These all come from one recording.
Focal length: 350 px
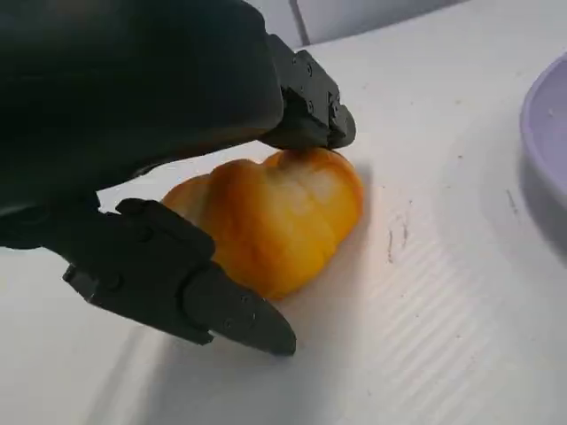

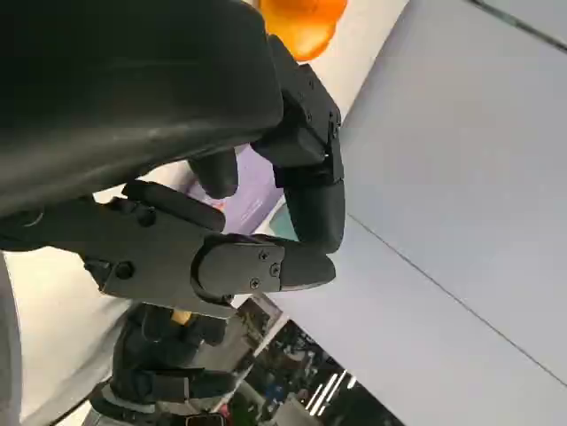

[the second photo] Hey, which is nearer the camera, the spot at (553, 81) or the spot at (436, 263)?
the spot at (553, 81)

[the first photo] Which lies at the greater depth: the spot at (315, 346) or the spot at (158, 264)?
the spot at (315, 346)

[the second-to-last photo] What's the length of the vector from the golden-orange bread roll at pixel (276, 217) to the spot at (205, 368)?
~75 mm

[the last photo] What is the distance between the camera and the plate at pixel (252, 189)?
~424 mm

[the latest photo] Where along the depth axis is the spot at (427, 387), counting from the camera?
~673 mm

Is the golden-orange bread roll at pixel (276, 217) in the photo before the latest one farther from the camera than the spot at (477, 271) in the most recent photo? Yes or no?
no

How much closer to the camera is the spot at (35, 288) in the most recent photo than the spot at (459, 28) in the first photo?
120 mm

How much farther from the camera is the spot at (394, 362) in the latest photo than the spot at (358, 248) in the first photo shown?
530 mm

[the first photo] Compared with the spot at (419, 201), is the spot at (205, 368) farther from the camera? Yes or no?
no

